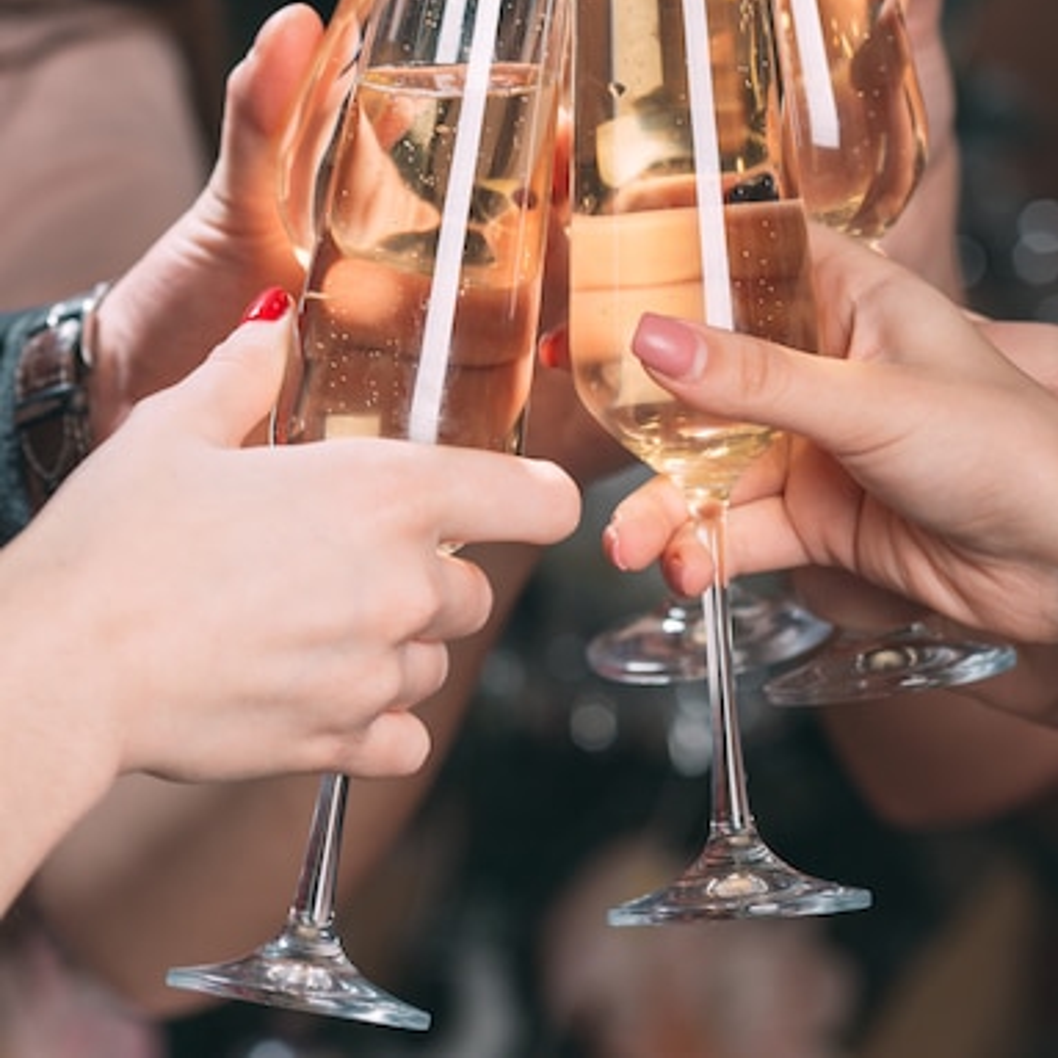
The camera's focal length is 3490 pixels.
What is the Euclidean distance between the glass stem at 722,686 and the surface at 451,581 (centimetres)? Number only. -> 8.2
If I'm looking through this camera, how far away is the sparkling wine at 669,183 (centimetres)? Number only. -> 71.0
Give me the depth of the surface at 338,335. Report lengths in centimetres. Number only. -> 69.6
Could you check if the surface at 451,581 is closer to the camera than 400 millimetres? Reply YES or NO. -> NO
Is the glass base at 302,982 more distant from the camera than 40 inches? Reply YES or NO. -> NO
